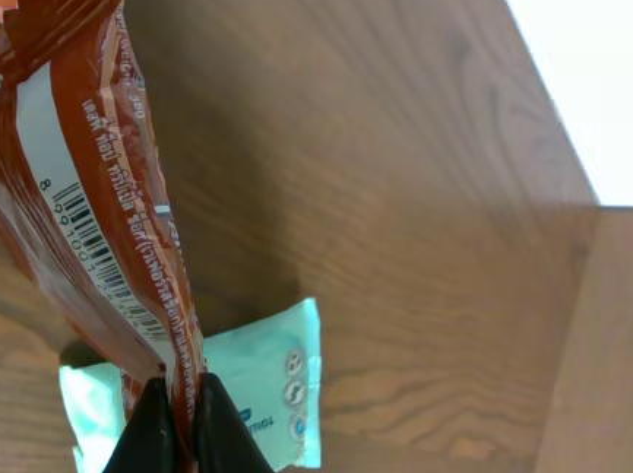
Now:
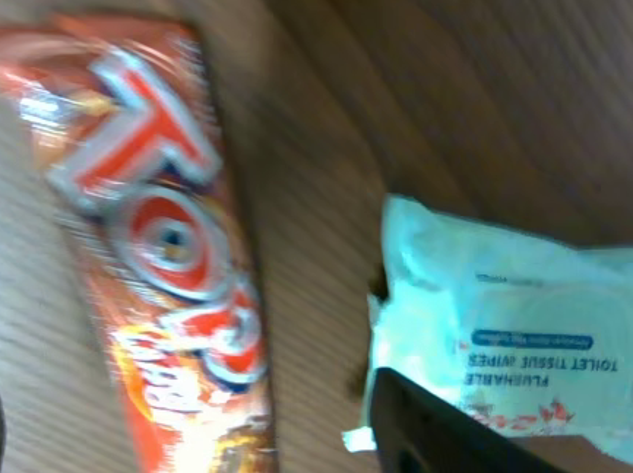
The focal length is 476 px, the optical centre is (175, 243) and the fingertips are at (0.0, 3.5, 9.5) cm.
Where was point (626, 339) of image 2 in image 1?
[272, 395]
